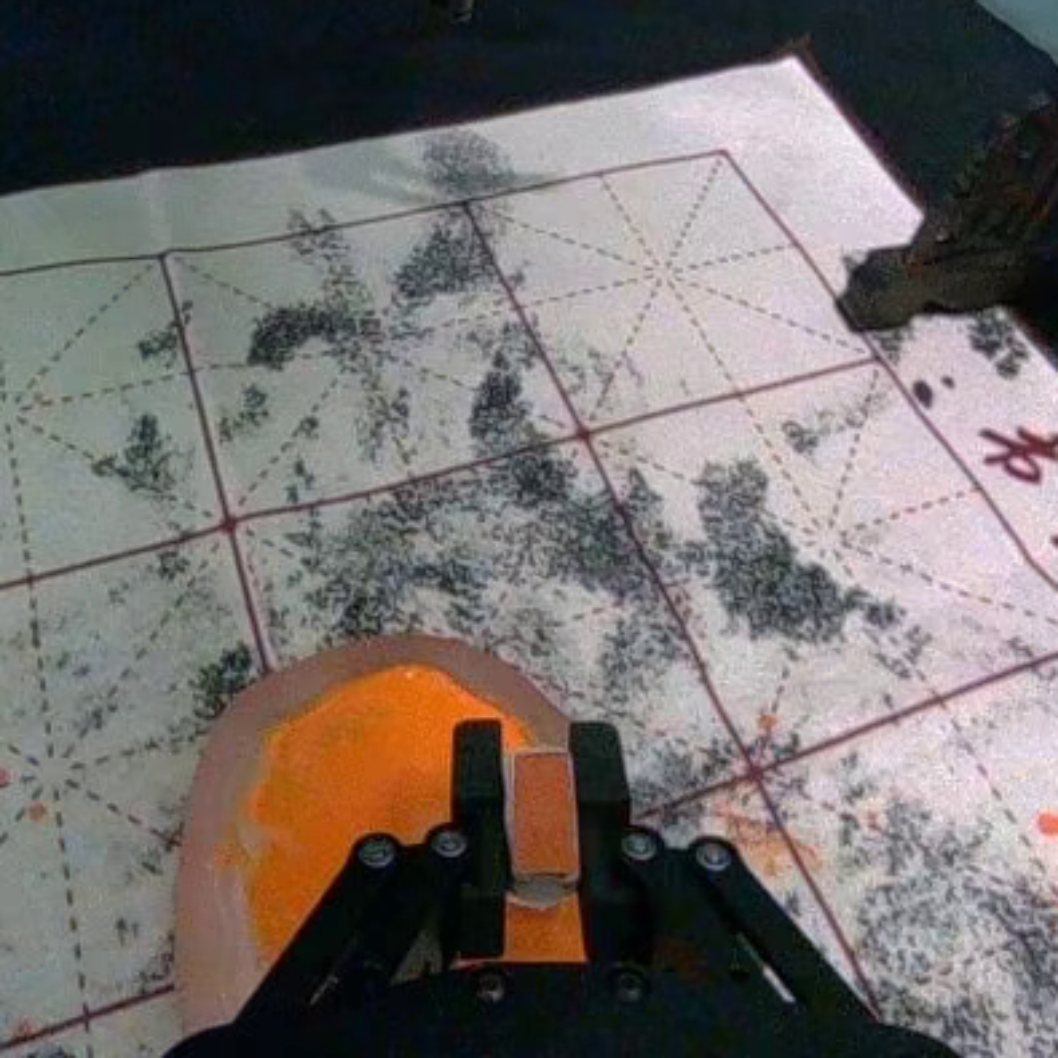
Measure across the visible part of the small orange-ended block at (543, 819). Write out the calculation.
True size ≈ 2.1 cm
Endpoints: (543, 751), (543, 901)
Size in pixels = 901 - 751 = 150 px
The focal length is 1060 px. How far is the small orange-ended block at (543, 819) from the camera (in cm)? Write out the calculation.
Distance = focal length · true size / size in pixels = 1060 · 2.1 / 150 = 14.8 cm
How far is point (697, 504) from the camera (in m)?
0.282
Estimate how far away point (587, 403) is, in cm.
30.0
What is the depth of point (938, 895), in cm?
22.4
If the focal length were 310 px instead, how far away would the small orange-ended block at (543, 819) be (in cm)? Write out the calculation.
Distance = focal length · true size / size in pixels = 310 · 2.1 / 150 = 4.3 cm
